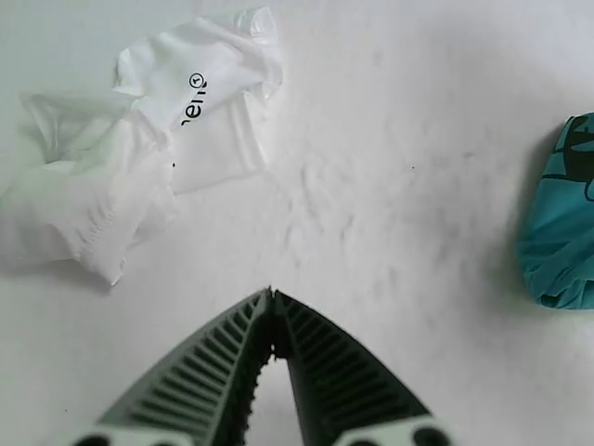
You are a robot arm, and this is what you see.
Prompt: From this vantage point, how far off is the crumpled white shirt @ (139, 177)?
[A] 30 cm [B] 62 cm [C] 128 cm [D] 264 cm
Response: A

Prompt: What distance is the spot at (528, 82) from the camera at?
[A] 65 cm [B] 46 cm [C] 32 cm [D] 22 cm
Response: C

Prompt: distance from camera to the spot at (441, 401)?
[A] 8 cm [B] 27 cm [C] 14 cm [D] 4 cm
Response: B

Prompt: how far is the spot at (72, 157) from the crumpled white shirt @ (139, 177) in real life
[A] 3 cm [B] 5 cm [C] 10 cm
Response: B

Prompt: How far from the camera would you say the spot at (434, 219) is?
[A] 13 cm [B] 20 cm [C] 30 cm
Response: C

